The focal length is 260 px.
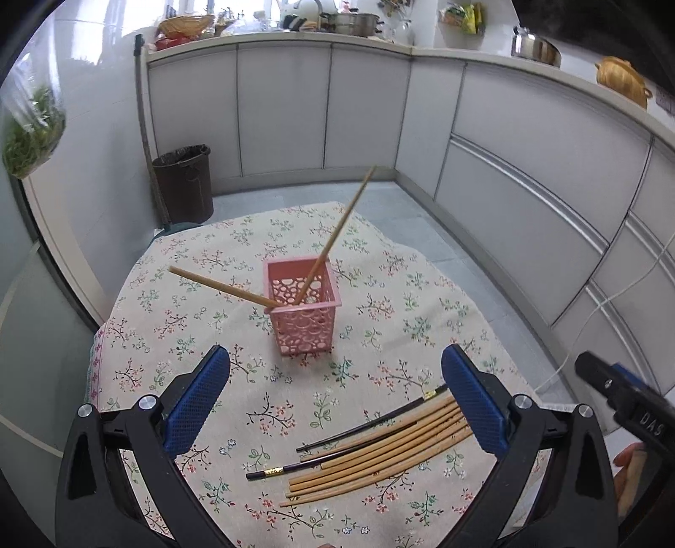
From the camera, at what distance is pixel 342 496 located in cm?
19.7

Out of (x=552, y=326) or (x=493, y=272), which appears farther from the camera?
(x=493, y=272)

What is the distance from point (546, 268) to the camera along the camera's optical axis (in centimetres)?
59.3

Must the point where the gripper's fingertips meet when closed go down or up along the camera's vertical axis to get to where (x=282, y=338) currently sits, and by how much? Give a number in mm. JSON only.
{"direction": "down", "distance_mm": 38}

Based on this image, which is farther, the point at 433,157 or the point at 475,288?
the point at 433,157

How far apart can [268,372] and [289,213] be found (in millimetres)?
354

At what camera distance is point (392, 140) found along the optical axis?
1.224m

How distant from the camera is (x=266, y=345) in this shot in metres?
0.329

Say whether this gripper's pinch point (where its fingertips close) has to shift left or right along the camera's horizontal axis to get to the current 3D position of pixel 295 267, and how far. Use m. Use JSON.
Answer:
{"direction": "left", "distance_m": 0.050}

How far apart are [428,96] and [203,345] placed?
1.231m

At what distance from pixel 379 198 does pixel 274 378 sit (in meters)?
1.109

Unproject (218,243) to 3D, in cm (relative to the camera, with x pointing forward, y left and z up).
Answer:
(45.4, 22.5, 6.1)

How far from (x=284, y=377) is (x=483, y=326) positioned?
1.031ft

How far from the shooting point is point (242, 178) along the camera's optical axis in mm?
1146

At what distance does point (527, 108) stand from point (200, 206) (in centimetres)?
123.6

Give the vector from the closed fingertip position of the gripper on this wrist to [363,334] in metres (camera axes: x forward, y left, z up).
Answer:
(0.221, -0.035, -0.047)

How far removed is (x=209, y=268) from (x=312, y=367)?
9.89 inches

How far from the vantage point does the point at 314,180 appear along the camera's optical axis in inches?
50.35

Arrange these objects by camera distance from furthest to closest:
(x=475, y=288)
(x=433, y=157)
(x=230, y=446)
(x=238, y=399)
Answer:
(x=433, y=157) → (x=475, y=288) → (x=238, y=399) → (x=230, y=446)

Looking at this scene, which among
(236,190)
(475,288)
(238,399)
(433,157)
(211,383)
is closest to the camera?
(211,383)

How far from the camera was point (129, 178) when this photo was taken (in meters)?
0.653

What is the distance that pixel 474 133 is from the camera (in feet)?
2.456

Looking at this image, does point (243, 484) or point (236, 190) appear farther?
point (236, 190)

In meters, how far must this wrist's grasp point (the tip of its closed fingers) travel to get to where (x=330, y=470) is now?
0.188

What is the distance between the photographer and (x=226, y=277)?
0.399 metres

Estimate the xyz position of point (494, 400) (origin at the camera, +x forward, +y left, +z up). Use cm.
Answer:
(6.7, -5.2, -4.1)

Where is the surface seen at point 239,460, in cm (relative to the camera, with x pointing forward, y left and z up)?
(21.4, 10.6, -19.9)
